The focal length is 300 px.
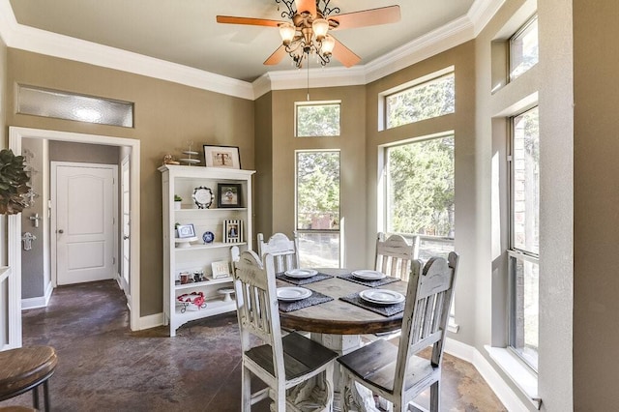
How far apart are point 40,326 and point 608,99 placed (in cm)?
524

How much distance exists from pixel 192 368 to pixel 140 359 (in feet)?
1.81

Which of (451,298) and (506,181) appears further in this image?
(506,181)

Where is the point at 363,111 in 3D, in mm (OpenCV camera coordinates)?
(657, -1154, 3668)

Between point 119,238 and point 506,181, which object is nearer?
point 506,181

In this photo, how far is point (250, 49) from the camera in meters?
3.18

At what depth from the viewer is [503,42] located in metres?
2.40

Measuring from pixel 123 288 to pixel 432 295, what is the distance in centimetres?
493

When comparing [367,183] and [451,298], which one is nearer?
[451,298]

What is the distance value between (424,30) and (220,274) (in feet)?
11.5

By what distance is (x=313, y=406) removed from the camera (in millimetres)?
1800

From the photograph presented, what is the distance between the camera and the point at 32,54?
111 inches

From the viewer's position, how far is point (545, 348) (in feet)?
5.34

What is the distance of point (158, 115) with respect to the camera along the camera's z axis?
349 cm

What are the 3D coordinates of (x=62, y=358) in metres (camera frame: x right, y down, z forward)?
(-2.25, 1.39, 2.73)

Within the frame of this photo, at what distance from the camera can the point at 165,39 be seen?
117 inches

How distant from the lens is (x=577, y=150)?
4.68 ft

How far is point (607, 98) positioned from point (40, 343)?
4.76 meters

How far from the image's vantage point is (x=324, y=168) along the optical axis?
3.80 meters

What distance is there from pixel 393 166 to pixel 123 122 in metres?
3.07

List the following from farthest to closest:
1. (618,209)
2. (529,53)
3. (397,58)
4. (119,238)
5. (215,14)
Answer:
(119,238) → (397,58) → (215,14) → (529,53) → (618,209)

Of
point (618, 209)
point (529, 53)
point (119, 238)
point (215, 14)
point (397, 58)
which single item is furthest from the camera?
point (119, 238)

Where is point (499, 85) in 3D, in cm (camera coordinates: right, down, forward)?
(152, -96, 240)
